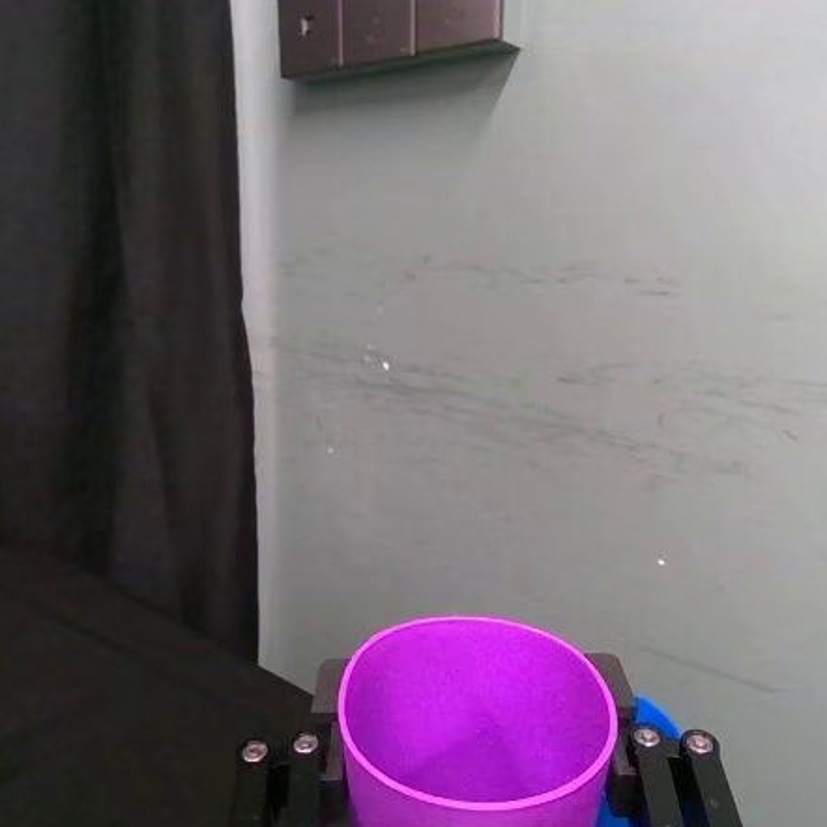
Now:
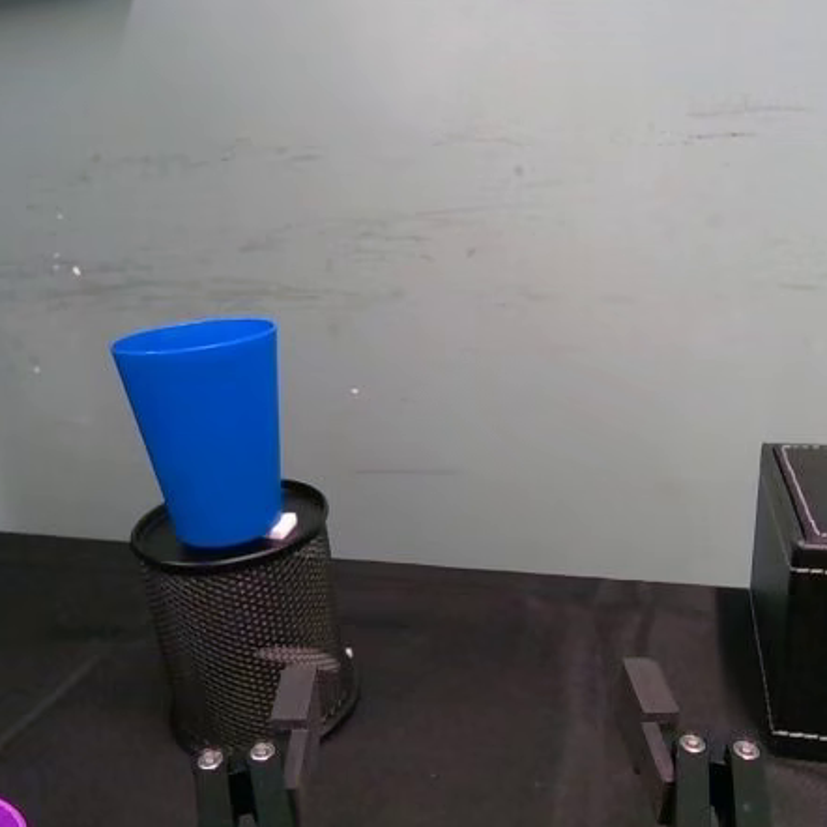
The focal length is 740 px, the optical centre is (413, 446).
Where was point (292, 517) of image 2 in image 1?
out of view
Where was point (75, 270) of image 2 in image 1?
[385, 365]
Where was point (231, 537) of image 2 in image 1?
out of view
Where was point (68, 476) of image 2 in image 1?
[339, 557]
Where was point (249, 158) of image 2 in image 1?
[591, 283]
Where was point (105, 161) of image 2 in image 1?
[435, 263]
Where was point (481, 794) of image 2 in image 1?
out of view
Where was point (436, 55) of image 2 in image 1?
out of view
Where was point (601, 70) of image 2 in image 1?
out of view
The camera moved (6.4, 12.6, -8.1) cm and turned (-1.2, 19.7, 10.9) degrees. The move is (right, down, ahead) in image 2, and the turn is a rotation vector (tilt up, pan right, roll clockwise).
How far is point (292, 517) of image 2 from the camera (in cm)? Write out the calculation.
Same point in image 1: out of view, so can't triangulate
Depth ~ 31.0 cm
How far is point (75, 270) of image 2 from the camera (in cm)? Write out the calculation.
Same point in image 1: (385, 365)
Lens distortion: small
Without the rotation = (385, 365) rotated by (1.2, -19.7, -10.9) degrees = (99, 375)
Shift in y = 375 - 270 = 105 px
Pixels from centre = 375 - 446 = -71 px
Depth = (focal length * move down - pixels from centre * move ahead) / shift = (740 * 12.6 - (-71) * (-8.1)) / 105 = (9324 - 575.1) / 105 = 8748.9 / 105 = 83.3 cm
